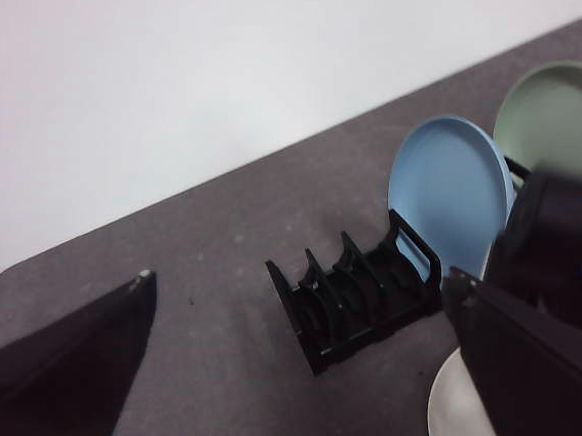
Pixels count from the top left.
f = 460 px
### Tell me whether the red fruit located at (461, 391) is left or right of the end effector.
This image doesn't seem to have a red fruit in it.

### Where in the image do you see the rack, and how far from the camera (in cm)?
(350, 298), 56.5 centimeters

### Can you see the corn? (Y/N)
N.

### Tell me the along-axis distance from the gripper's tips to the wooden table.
I don't see the wooden table anywhere in the frame.

